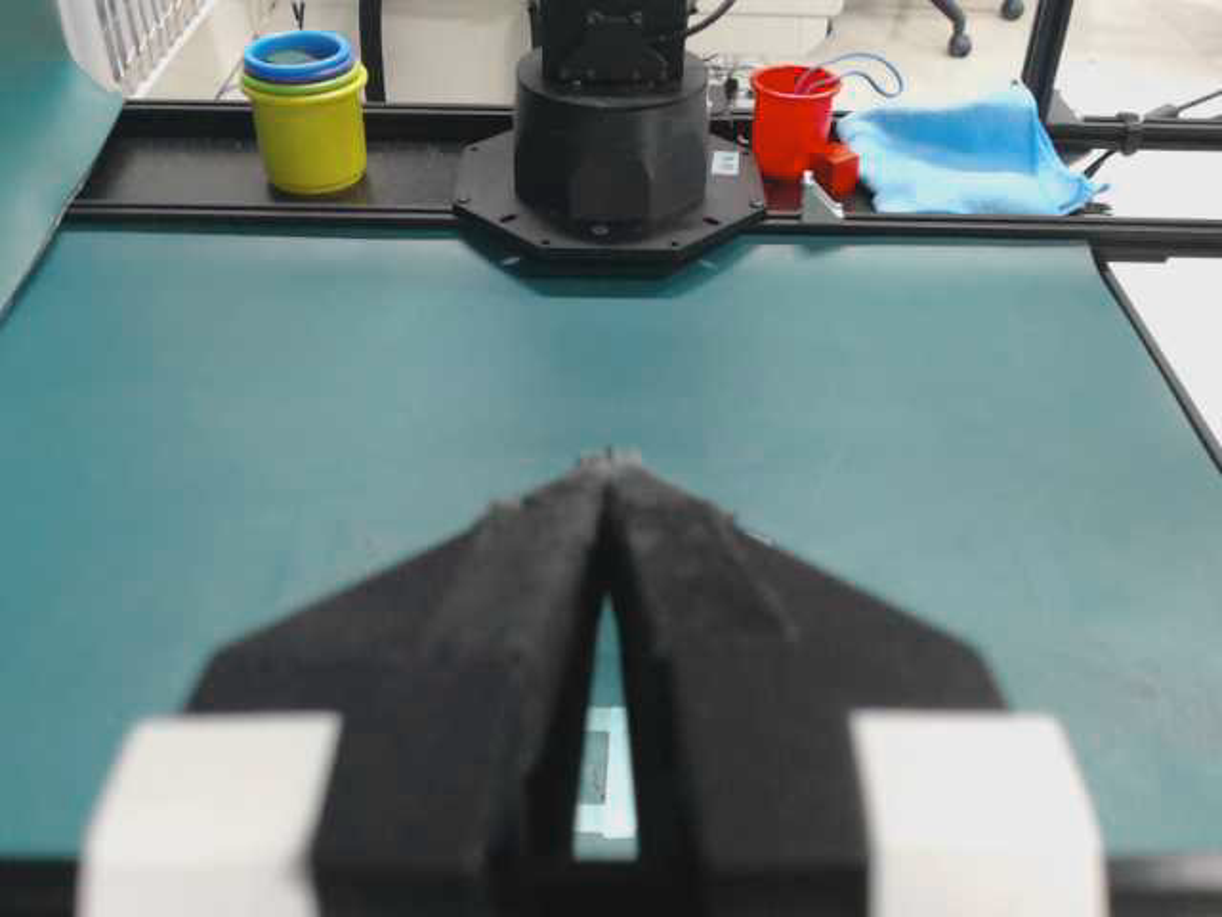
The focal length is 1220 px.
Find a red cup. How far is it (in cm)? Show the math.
Location: (793, 115)
Edge pixels: (753, 124), (831, 124)
Size in pixels = 831 - 753 = 78 px
Actual size ≈ 5.5 cm
Depth = focal length · actual size / size in pixels = 1220 · 5.5 / 78 = 86.0 cm
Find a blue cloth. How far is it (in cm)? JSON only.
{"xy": [965, 155], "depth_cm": 90.6}
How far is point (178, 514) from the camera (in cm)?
57.3
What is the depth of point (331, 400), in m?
0.67
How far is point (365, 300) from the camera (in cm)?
77.4
